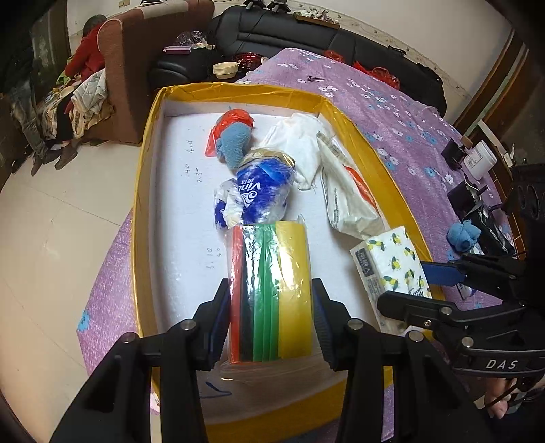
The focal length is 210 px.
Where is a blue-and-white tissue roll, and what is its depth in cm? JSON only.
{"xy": [265, 176], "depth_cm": 15.4}
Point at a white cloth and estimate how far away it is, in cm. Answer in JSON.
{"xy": [292, 136], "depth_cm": 21.8}
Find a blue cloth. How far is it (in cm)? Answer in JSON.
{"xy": [233, 142], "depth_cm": 17.6}
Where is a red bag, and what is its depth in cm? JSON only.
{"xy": [233, 116], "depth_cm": 18.4}
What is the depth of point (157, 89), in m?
0.909
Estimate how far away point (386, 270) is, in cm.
12.4
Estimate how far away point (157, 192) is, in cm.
15.8
